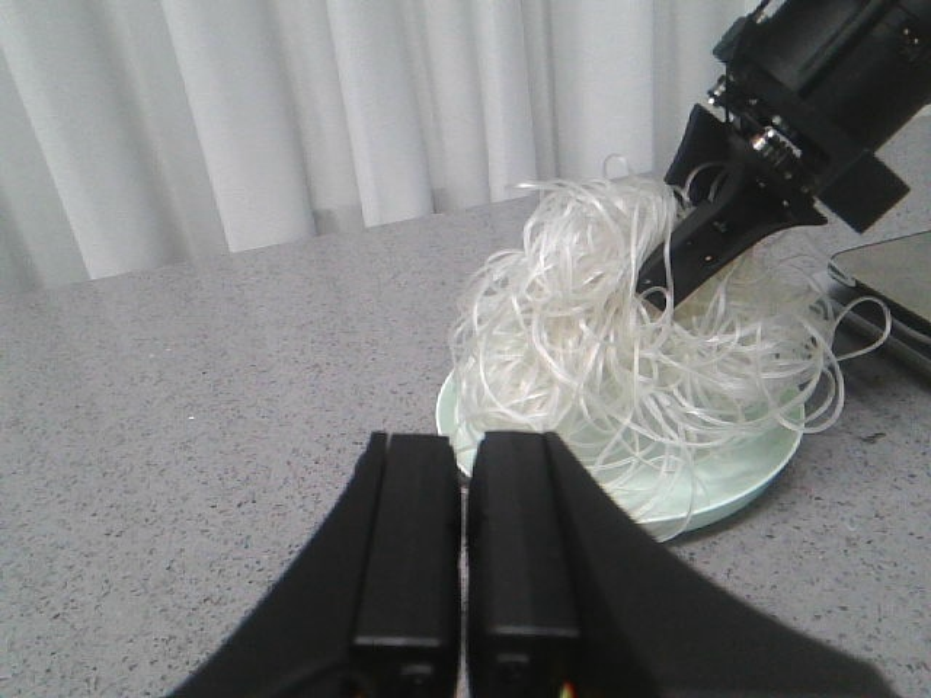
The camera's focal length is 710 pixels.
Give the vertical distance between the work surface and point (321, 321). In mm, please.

It's 0 mm up.

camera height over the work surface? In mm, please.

The camera is at 239 mm.

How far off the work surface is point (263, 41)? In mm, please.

It's 181 mm up.

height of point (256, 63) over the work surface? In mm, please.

Its height is 165 mm.

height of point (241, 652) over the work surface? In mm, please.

Its height is 184 mm.

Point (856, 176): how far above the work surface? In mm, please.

Its height is 146 mm.

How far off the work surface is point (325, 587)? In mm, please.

Its height is 180 mm.

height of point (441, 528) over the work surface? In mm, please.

It's 174 mm up.

